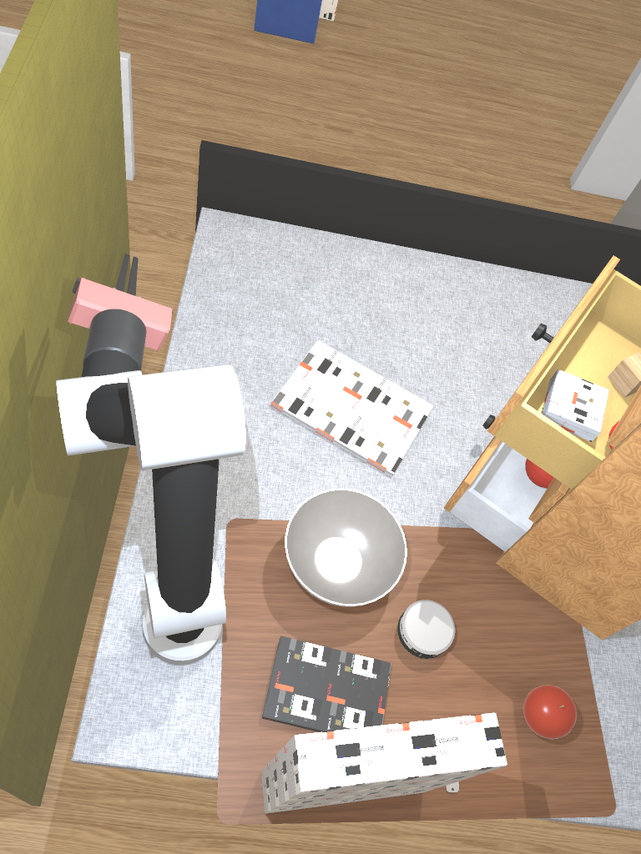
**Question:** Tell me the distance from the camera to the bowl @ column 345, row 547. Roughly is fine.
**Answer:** 1.3 metres

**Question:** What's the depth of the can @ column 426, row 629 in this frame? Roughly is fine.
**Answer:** 1.2 metres

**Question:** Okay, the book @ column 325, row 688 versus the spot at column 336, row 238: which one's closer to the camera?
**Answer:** the book @ column 325, row 688

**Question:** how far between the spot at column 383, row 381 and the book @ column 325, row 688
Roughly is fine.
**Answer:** 0.6 metres

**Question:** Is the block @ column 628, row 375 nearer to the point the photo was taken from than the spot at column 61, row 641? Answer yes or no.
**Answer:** yes

